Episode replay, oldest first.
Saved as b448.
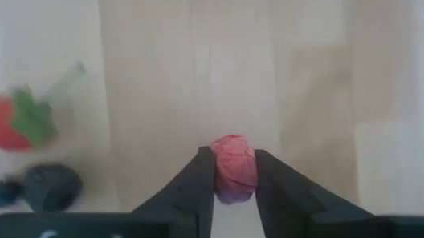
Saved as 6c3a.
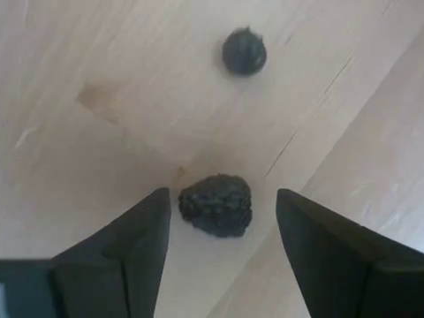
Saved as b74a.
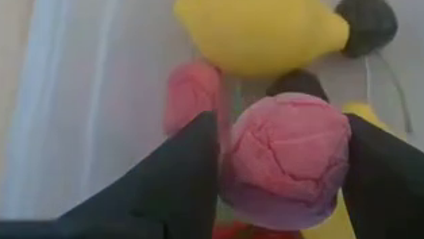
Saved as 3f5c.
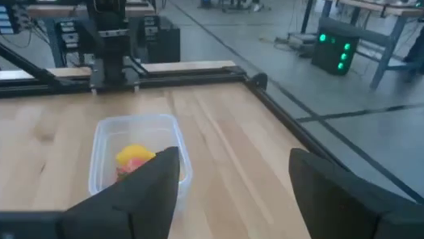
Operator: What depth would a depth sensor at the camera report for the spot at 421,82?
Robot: I'd estimate 3.191 metres.
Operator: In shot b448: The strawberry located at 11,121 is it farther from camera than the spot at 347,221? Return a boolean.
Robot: true
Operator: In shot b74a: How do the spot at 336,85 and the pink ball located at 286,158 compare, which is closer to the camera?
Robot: the pink ball located at 286,158
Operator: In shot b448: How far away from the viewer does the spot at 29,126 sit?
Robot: Roughly 0.114 metres.
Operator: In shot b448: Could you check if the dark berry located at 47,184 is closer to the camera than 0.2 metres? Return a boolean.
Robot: true
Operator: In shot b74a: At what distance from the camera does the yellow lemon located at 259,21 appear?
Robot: Approximately 0.139 metres.
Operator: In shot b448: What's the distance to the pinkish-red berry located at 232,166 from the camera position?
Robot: 0.099 metres or so.
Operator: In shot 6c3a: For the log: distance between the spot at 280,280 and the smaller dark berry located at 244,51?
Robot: Just about 0.100 metres.
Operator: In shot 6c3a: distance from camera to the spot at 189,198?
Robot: Its depth is about 0.106 metres.
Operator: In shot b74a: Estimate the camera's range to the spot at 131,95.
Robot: 0.191 metres or so.
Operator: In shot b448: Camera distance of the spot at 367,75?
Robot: 0.163 metres or so.
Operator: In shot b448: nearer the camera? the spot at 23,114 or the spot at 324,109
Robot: The spot at 23,114 is closest.
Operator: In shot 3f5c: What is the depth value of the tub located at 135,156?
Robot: I'd say 0.420 metres.
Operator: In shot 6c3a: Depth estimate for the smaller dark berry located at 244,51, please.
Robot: The camera is 0.103 metres from the smaller dark berry located at 244,51.
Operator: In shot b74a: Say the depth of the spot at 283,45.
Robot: 0.142 metres.
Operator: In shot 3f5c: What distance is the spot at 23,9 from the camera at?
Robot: Around 1.624 metres.
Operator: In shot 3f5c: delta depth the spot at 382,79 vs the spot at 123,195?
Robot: Around 3.155 metres, I think.
